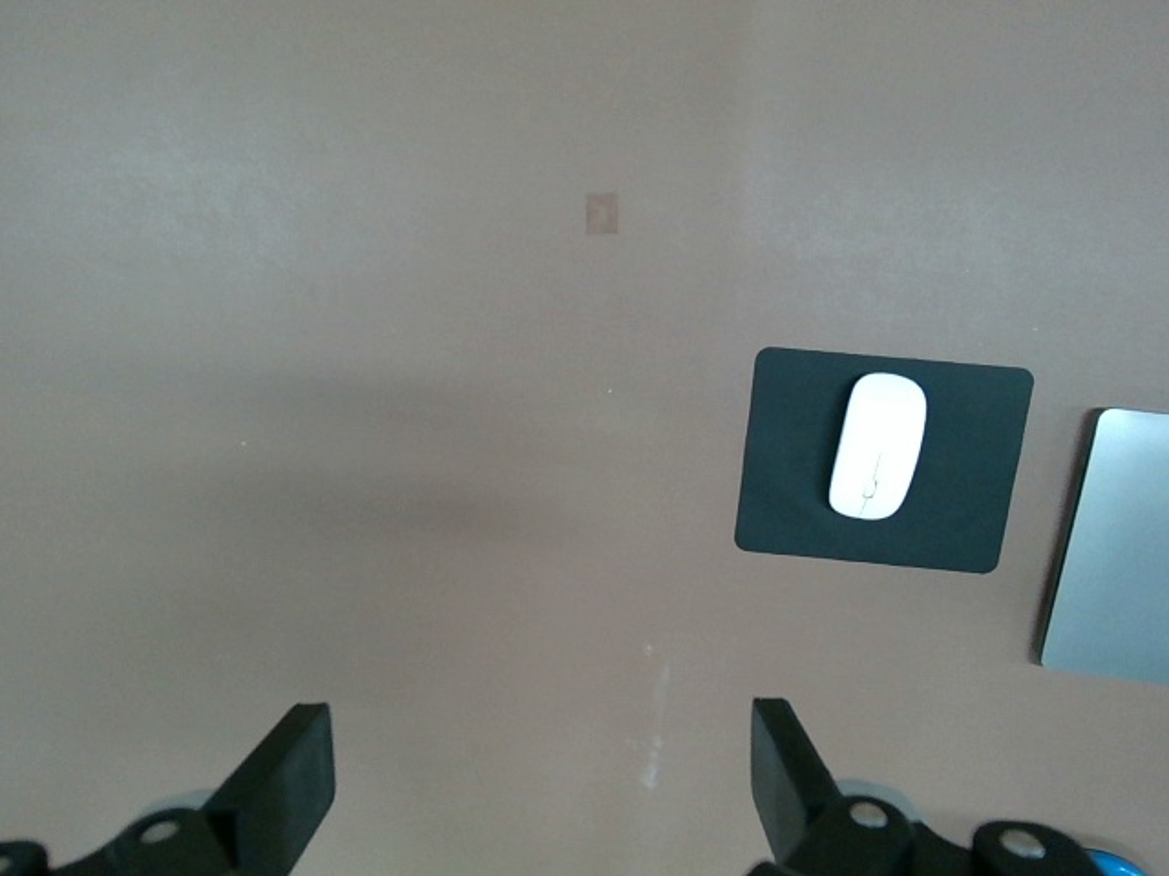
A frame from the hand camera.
The physical length of the mouse at pixel (877, 446) comes to roughly 11.3 cm.
From the image, the width of the mouse at pixel (877, 446) is estimated at 5.9 cm.
The distance separating the laptop at pixel (1115, 548) and the mouse at pixel (877, 446) is roughly 20.3 cm.
